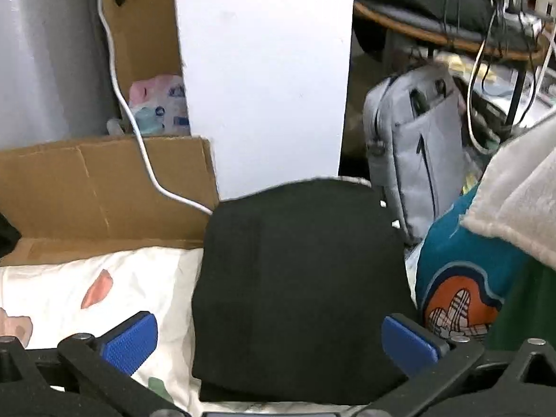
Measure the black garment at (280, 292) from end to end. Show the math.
Actual size ~ 27.8 cm
Edge pixels: (194, 292), (409, 292)
Size in pixels = 409 - 194 = 215 px
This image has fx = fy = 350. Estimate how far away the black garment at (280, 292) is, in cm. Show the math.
Depth = focal length * actual size / size in pixels = 350 * 27.8 / 215 = 45.3 cm
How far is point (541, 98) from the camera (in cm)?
139.3
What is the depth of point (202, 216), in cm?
60.1
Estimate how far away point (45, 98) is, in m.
0.549
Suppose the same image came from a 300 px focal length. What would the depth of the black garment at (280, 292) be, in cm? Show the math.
Depth = focal length * actual size / size in pixels = 300 * 27.8 / 215 = 38.8 cm
